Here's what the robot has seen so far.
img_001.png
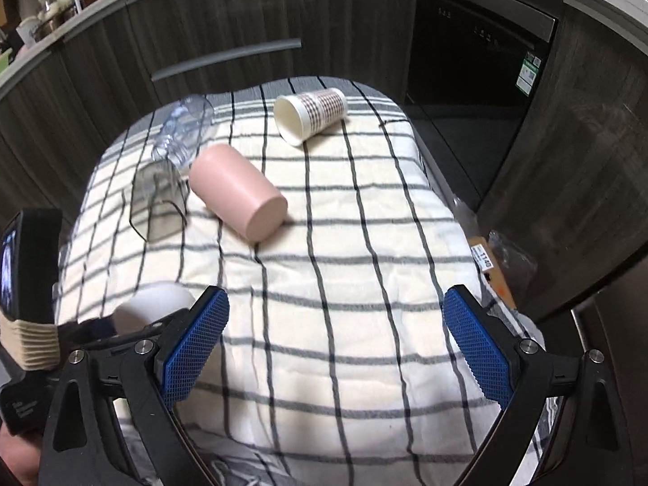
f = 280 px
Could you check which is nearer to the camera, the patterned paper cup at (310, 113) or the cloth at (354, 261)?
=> cloth
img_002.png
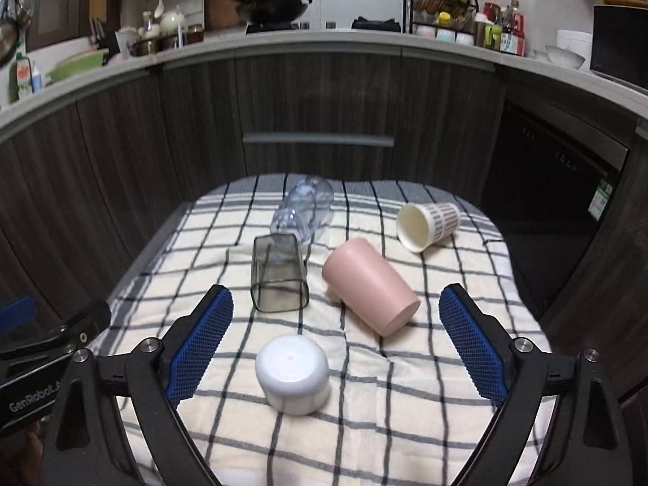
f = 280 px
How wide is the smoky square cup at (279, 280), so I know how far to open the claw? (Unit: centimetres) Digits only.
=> 6.5
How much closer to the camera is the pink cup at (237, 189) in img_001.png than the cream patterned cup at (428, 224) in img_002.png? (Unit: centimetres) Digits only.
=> 11.3
